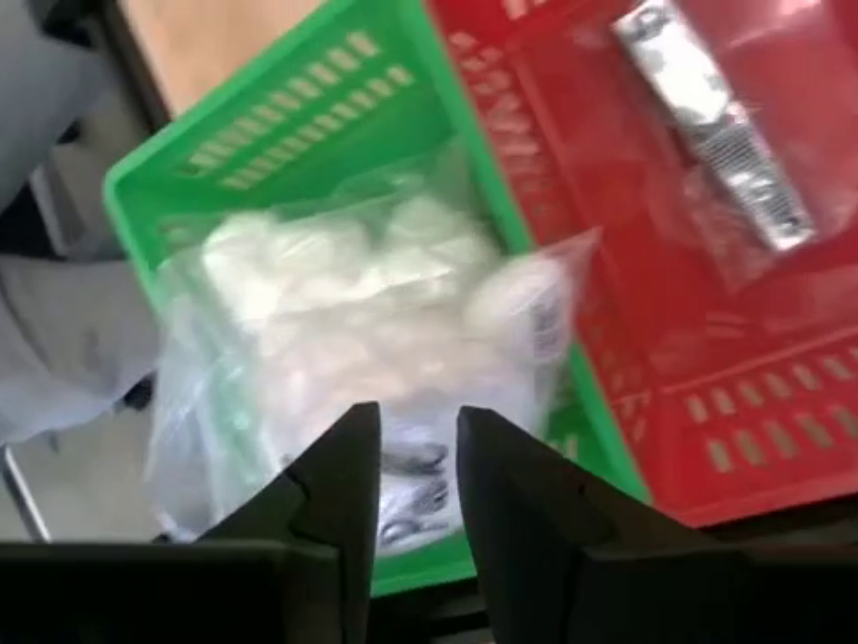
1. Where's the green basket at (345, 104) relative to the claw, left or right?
Looks like left.
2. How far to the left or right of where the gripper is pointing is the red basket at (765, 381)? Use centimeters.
From here, 10.4 centimeters to the right.
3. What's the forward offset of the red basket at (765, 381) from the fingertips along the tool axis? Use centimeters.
Something like 5.3 centimeters.
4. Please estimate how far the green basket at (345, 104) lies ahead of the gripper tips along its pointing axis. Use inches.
Approx. 3.8 inches.
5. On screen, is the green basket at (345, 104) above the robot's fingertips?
Yes.
